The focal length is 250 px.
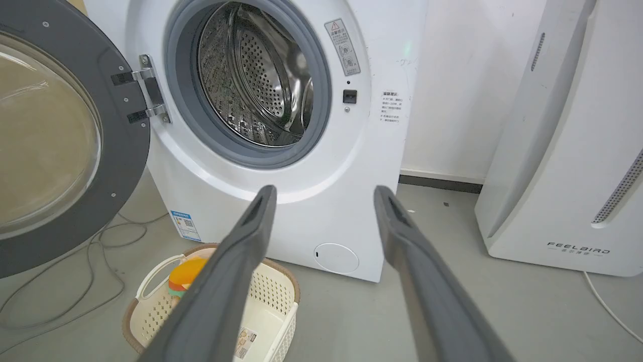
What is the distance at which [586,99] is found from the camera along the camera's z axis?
1.384ft

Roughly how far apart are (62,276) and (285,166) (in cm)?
77.8

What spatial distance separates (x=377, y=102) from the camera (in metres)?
0.38

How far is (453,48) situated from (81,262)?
1316 millimetres

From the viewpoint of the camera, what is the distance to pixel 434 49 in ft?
2.46

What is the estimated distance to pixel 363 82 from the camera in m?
0.39

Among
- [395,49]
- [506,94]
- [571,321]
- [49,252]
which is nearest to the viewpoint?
[395,49]

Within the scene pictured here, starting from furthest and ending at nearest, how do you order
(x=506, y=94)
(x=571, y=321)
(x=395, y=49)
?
(x=506, y=94) → (x=571, y=321) → (x=395, y=49)

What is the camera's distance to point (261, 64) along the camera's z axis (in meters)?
0.80

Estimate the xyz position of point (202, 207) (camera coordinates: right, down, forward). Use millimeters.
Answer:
(-310, 80, 650)

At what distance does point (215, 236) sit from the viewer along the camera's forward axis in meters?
0.70

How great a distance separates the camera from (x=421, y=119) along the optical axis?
86.7 cm

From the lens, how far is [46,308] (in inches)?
23.96

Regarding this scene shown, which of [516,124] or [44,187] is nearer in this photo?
[44,187]

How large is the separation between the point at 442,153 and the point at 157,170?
912 mm

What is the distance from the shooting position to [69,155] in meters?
0.41

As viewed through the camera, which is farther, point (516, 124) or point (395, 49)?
point (516, 124)

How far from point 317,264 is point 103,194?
489 millimetres

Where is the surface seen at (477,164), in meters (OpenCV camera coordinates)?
(0.573, -0.047, 0.888)

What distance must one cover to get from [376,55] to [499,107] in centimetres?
65.4

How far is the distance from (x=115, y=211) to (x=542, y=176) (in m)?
0.91

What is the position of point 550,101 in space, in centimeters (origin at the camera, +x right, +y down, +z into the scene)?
(46.5, -15.1, 47.9)

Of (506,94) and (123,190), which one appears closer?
(123,190)
